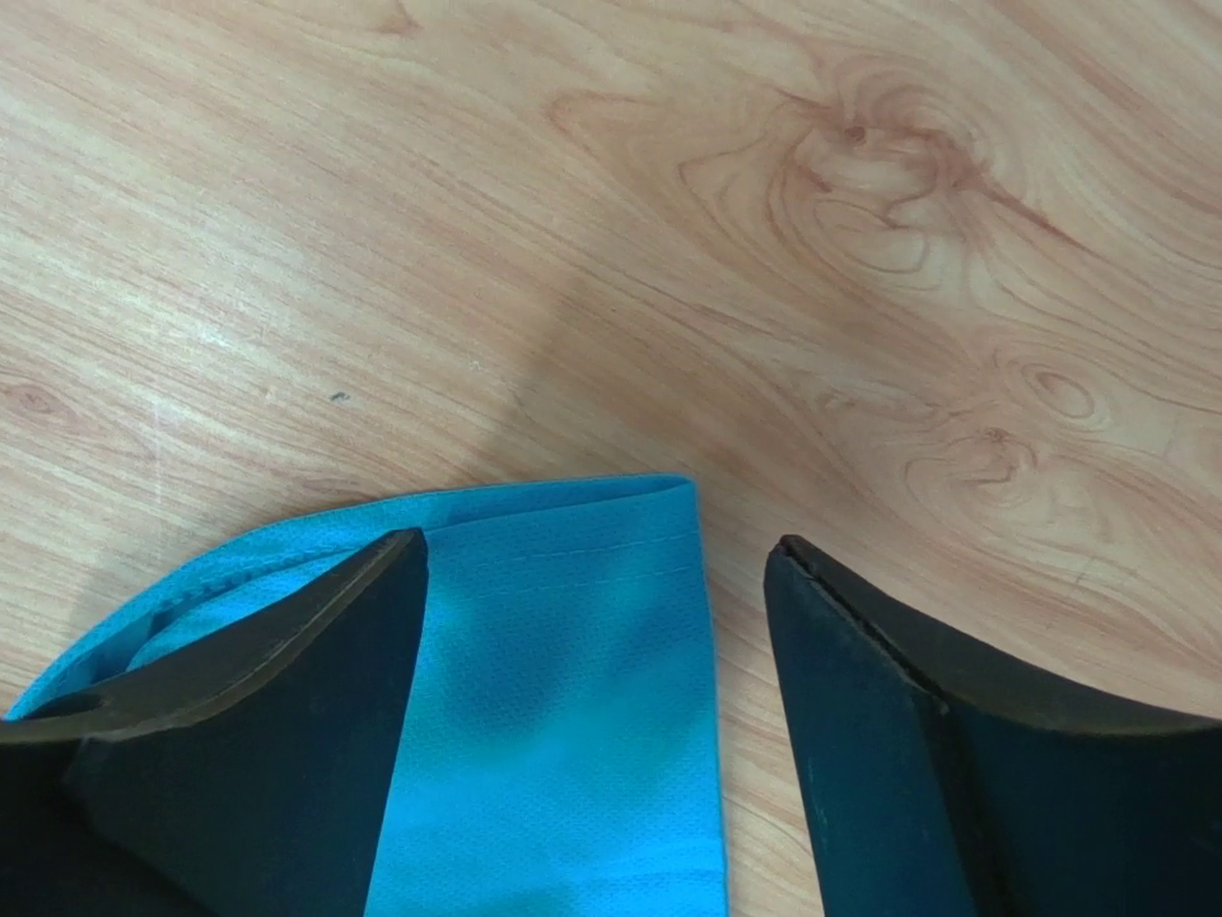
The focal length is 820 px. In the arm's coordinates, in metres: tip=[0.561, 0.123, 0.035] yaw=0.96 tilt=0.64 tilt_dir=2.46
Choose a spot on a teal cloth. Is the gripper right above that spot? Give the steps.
Teal cloth: at (553, 804)
Going straight down, the gripper lands at: (591, 531)
Error right in the image ≈ -0.009 m
Error up in the image ≈ -0.065 m
Image right, in the arm's axes = (cos(yaw), sin(yaw)) = (cos(0.96), sin(0.96)) = (0.574, 0.819)
Image up, in the arm's axes = (-sin(yaw), cos(yaw)) = (-0.819, 0.574)
Move = error right · image right + error up · image up = -0.009 · (0.574, 0.819) + (-0.065) · (-0.819, 0.574) = (0.048, -0.045) m
Goal = tip + move = (0.561, 0.123) + (0.048, -0.045) = (0.609, 0.078) m
Length of the move = √(0.048² + (-0.045)²) = 0.066 m
Lined up (within 0.02 m)? 0.066 ≥ 0.02, so no
